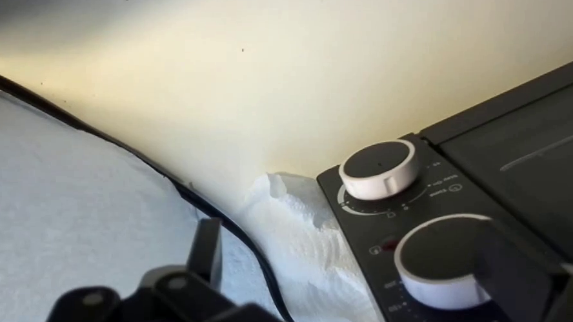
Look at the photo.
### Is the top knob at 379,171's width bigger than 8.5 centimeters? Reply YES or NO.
NO

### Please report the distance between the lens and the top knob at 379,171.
242 millimeters

